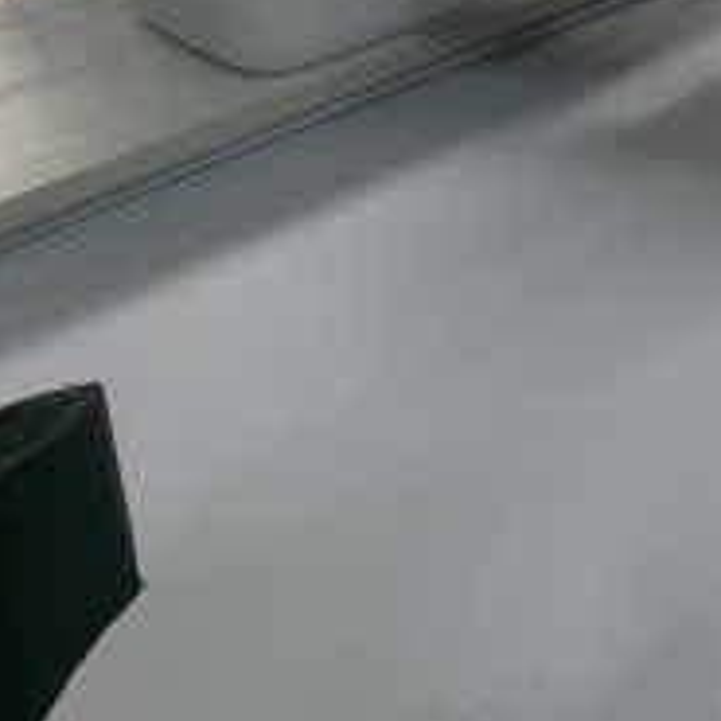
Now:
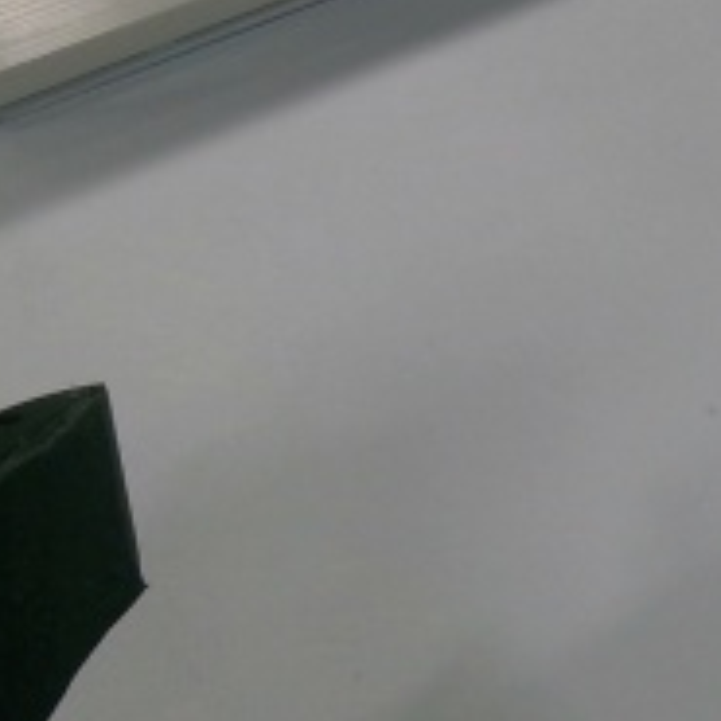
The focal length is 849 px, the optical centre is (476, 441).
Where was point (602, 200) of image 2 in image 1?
[435, 412]
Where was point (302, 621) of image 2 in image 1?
out of view
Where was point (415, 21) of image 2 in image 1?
[253, 207]
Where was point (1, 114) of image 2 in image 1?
out of view
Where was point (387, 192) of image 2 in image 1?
[199, 414]
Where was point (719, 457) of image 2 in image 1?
out of view
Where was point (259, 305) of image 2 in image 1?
hidden
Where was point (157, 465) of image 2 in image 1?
out of view
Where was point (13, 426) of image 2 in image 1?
on the gripper
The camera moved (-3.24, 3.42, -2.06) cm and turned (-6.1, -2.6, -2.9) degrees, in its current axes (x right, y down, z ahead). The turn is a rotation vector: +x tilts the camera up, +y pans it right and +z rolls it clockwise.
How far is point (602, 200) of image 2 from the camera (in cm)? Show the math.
In image 1: (435, 412)
Lens distortion: small
Corrected for the turn = (435, 412) rotated by (6.1, 2.6, 2.9) degrees = (477, 320)
Shift in x = 477 - 602 = -125 px
Pixels from centre = 477 - 476 = 1 px
Depth = (focal length * move right - pixels from centre * move ahead) / shift = (849 * (-3.24) - 1 * (-2.06)) / (-125) = (-2750.76 - (-2.06)) / (-125) = -2748.7 / (-125) = 22.0 cm
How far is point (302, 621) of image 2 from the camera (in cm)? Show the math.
In image 1: out of view, so can't triangulate
Estimated depth ≈ 15.1 cm
